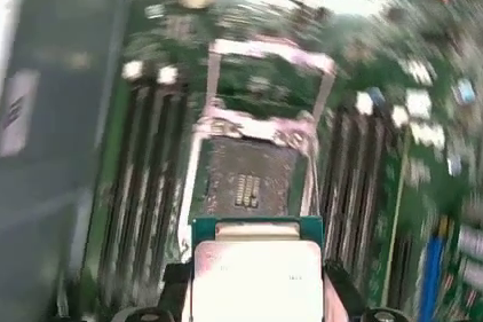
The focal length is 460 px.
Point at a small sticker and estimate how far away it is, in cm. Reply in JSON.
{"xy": [23, 84], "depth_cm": 16.7}
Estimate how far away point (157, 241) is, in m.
0.27
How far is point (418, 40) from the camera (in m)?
0.28
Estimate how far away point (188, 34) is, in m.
0.28
